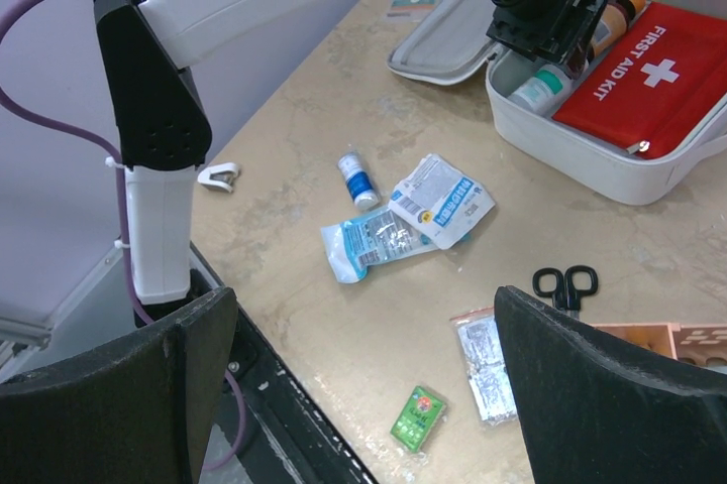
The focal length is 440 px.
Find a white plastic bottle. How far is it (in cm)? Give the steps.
Pixel: (547, 88)
Endpoints: (530, 78), (552, 104)
Apparent span = sqrt((552 - 530)**2 + (104 - 78)**2) = 34 px
True span ~ 4.0 cm
Depth = focal length * true span / apparent span = 440 * 4.0 / 34 = 51.8 cm
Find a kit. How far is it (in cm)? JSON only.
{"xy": [445, 49], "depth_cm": 56.2}
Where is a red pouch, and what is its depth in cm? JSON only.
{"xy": [678, 61], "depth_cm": 47.3}
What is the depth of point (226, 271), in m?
0.659
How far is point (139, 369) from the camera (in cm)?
8.7
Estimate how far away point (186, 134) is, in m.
0.336
